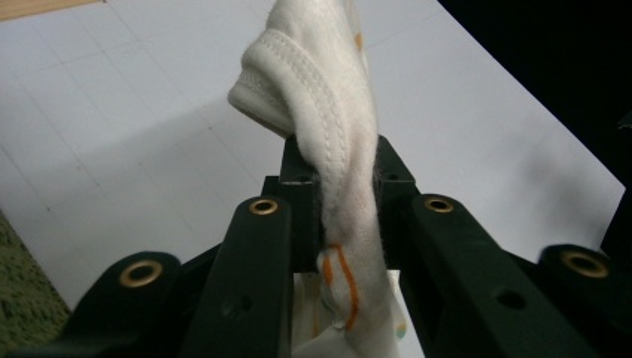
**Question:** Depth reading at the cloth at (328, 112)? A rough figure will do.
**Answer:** approx. 9cm

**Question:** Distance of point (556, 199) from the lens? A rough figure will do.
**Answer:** approx. 37cm

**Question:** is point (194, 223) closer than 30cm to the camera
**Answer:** yes

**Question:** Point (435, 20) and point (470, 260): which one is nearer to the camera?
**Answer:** point (470, 260)

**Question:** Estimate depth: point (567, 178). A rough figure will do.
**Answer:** approx. 40cm

